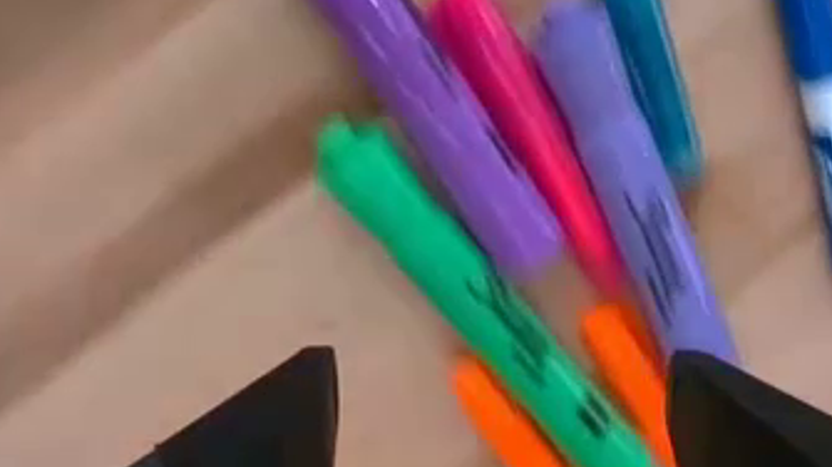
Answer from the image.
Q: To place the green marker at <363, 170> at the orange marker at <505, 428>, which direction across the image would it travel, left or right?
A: right
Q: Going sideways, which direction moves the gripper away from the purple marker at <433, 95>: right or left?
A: right
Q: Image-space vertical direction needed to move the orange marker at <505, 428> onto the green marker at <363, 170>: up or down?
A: up
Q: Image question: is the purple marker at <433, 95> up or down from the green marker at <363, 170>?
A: up
